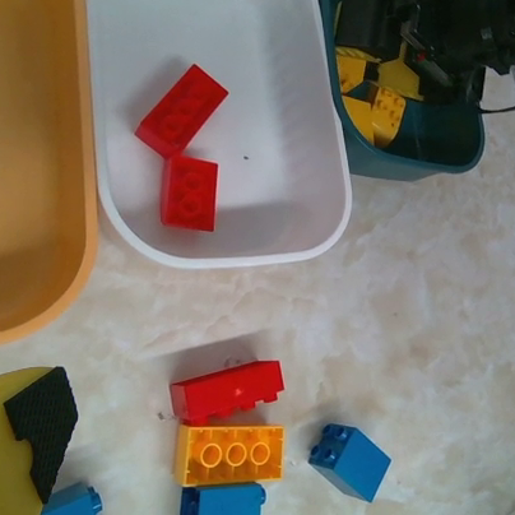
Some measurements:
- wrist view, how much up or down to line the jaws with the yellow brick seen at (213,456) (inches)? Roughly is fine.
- 7 inches down
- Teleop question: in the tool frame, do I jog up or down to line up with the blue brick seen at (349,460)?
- down
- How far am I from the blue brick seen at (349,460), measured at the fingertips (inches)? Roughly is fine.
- 11 inches
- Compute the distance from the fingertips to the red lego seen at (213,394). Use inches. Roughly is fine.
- 9 inches
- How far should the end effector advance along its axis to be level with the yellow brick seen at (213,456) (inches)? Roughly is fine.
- 5 inches
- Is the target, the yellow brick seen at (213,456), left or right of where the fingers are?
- left
